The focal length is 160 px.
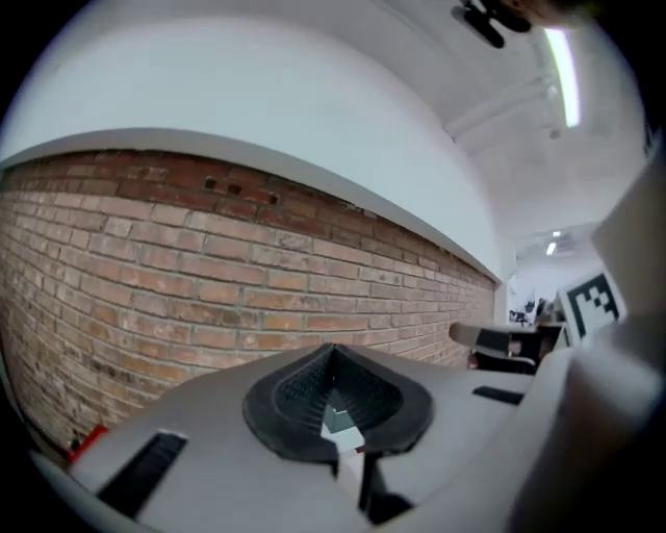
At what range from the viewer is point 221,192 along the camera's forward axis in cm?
37.1

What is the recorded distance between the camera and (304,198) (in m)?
0.489

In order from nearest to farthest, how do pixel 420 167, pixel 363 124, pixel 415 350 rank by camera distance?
pixel 363 124, pixel 420 167, pixel 415 350

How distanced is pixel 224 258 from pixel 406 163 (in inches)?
29.26

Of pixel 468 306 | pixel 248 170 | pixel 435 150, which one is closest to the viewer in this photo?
pixel 248 170

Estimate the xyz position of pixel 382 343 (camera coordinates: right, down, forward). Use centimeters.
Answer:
(19.7, 30.1, 57.8)

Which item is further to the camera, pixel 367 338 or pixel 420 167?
pixel 420 167

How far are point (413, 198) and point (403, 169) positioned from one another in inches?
5.02

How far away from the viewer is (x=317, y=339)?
459 millimetres

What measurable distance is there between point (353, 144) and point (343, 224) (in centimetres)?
27.0

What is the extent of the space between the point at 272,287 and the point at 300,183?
35.0 cm

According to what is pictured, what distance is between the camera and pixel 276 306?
0.417 m

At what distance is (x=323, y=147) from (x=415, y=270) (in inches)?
25.84

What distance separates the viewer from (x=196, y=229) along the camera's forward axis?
1.102 feet

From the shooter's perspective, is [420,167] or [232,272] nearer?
[232,272]

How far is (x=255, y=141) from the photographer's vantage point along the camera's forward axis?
287 millimetres

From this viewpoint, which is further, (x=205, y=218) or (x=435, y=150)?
(x=435, y=150)

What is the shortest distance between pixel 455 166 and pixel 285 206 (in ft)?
4.577

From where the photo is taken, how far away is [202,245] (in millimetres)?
342

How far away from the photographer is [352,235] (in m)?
0.563

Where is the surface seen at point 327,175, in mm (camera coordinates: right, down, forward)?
(-16, -251, 392)

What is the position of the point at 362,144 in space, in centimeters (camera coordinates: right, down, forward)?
(9.9, -41.2, 44.2)

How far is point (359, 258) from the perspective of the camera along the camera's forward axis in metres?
0.566
